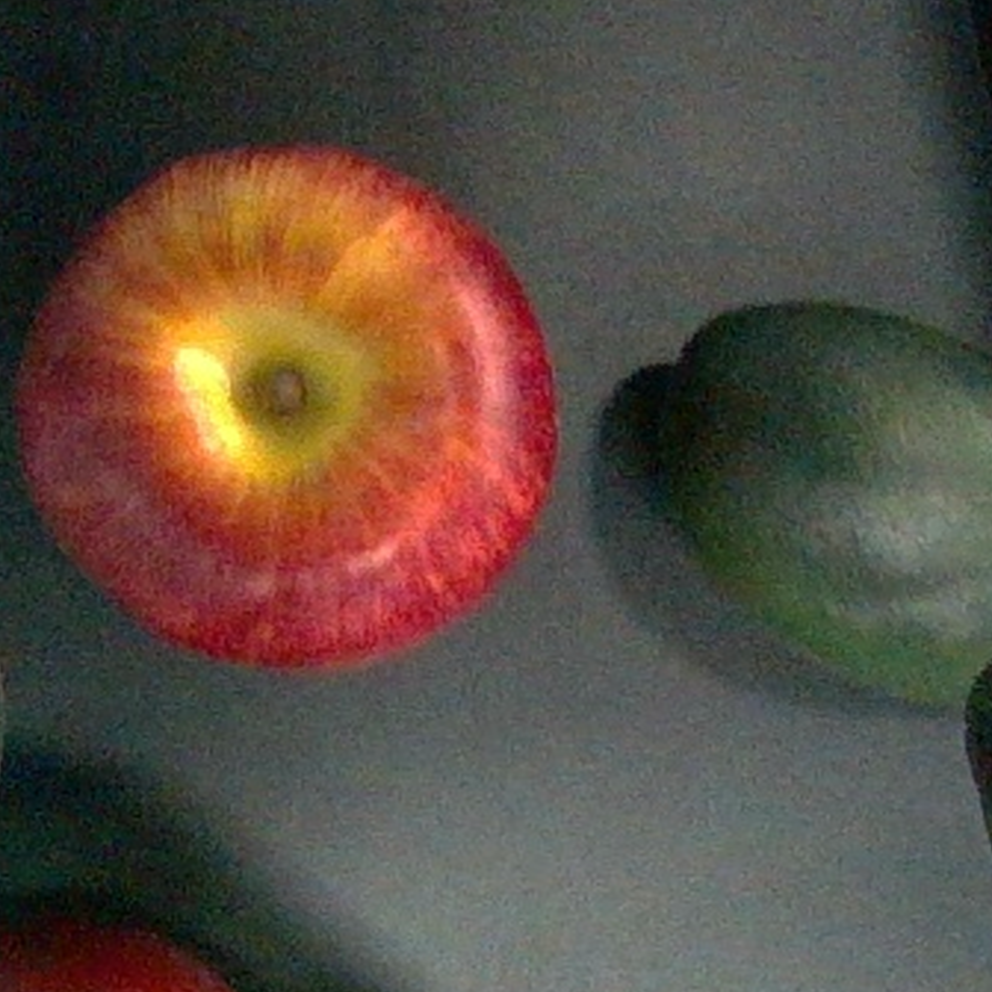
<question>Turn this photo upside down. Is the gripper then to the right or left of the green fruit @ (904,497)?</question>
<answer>right</answer>
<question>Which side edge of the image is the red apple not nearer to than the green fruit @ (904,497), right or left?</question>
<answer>right</answer>
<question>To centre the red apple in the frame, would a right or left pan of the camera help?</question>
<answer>left</answer>
